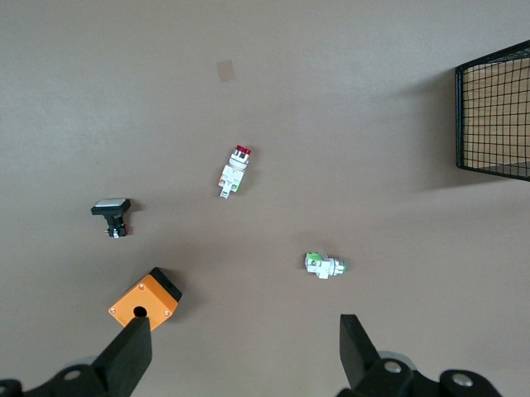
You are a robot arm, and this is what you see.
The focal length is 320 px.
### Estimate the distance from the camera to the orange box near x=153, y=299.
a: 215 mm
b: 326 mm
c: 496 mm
c

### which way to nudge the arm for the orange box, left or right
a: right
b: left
b

